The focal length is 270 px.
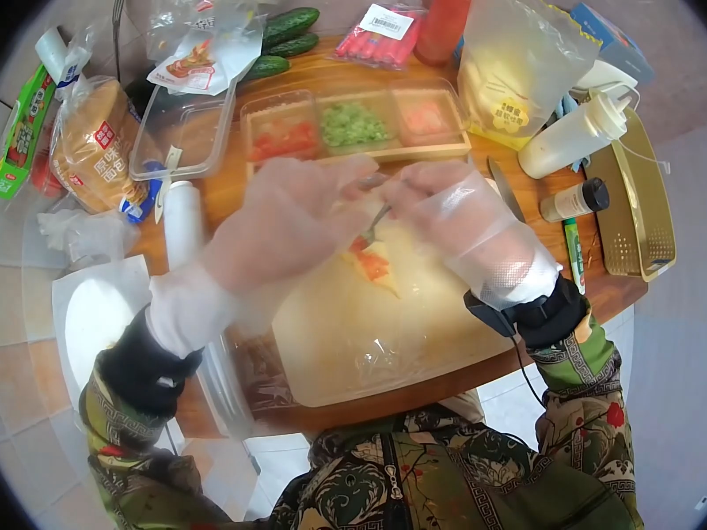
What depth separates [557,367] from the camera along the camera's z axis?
196mm

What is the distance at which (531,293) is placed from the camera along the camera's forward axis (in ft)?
0.602

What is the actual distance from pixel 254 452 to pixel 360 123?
1295 mm

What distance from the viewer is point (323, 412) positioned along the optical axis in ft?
1.006

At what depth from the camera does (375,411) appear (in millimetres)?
314

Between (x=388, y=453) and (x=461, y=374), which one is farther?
(x=461, y=374)

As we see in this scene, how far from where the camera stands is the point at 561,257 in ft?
1.114

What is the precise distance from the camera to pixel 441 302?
1.045ft

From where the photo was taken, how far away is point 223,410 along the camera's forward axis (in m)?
0.260

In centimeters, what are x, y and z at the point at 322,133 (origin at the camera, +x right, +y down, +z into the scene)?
(-4.0, -16.3, 30.8)

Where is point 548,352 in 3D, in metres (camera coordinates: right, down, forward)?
(0.184, 0.083, 0.200)

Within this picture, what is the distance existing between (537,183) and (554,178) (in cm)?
4.3

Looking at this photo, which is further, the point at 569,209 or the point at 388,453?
the point at 569,209

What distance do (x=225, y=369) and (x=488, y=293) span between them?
0.288m

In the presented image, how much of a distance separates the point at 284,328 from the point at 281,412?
0.116 m

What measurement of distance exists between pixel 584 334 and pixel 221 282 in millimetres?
296

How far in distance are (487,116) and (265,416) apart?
1.627 ft

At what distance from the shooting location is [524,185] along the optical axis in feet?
1.120

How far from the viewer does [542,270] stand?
177 millimetres

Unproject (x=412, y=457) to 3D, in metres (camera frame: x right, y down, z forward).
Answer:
(0.056, 0.192, 0.217)
